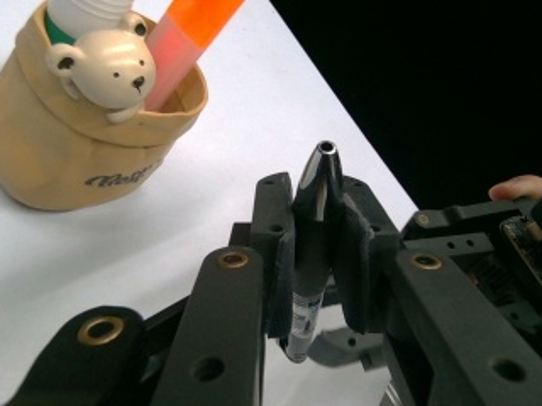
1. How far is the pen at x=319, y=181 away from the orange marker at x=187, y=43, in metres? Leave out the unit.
0.120
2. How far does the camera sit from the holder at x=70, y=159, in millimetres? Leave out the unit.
155
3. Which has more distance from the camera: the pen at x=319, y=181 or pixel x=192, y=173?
pixel x=192, y=173
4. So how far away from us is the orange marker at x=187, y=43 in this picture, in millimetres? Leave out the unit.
173
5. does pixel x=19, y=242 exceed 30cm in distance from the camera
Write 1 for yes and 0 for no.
0
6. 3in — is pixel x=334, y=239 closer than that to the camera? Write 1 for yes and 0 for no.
0
